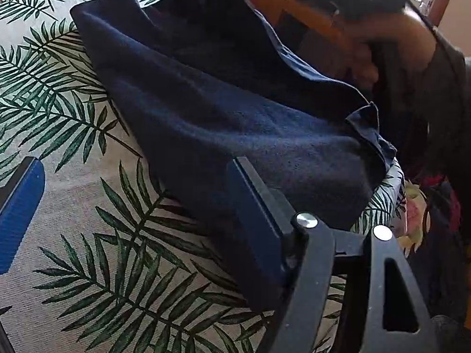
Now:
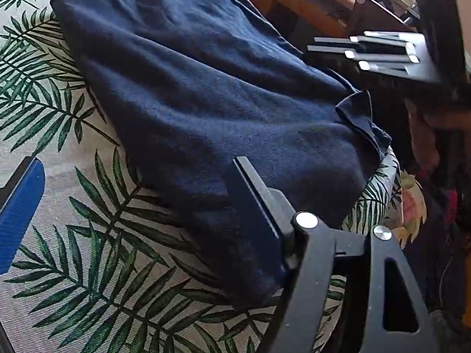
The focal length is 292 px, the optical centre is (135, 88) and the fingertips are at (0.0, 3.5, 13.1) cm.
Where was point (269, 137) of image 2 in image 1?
[283, 150]
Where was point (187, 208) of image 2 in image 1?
[207, 217]
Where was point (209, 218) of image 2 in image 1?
[227, 226]
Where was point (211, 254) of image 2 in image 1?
[229, 260]
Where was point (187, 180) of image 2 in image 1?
[205, 189]
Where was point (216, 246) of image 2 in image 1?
[234, 252]
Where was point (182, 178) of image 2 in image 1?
[200, 187]
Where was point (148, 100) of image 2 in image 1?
[167, 113]
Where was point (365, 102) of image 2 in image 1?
[373, 115]
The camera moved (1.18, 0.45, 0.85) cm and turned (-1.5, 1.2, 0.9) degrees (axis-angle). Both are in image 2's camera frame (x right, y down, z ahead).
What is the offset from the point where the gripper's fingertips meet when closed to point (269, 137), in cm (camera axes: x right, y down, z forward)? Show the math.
Same point in image 1: (283, 150)
Lens distortion: too large to triangulate
Depth ≈ 18.6 cm
Right of the camera ≈ 9.3 cm
Down from the camera ≈ 3.4 cm
From the fingertips = (right, down, depth) − fingertips = (9.3, 3.4, 18.6) − (0.0, 3.5, 13.1) = (9.3, -0.1, 5.5) cm
Between the fingers? no
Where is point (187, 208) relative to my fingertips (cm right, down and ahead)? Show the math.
Same point in image 1: (207, 217)
Lens distortion: too large to triangulate
Depth ≈ 14.6 cm
Right of the camera ≈ 2.8 cm
Down from the camera ≈ 6.5 cm
From the fingertips = (right, down, depth) − fingertips = (2.8, 6.5, 14.6) − (0.0, 3.5, 13.1) = (2.8, 3.0, 1.5) cm
Between the fingers? no
